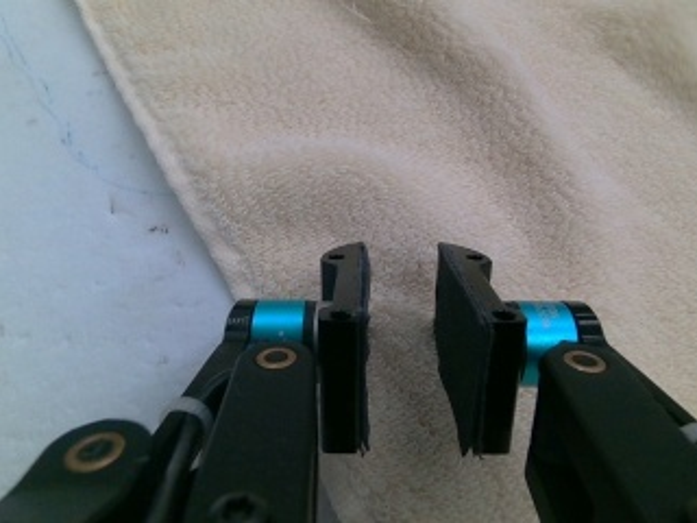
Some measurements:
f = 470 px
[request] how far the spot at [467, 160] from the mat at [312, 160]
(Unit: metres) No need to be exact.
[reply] 0.05 m.
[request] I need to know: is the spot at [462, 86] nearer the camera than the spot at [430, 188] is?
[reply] No.
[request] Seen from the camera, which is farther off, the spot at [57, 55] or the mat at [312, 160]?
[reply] The spot at [57, 55].
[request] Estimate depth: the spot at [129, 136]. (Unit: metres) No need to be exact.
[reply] 0.14 m.
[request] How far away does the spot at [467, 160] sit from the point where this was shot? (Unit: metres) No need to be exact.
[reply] 0.15 m.
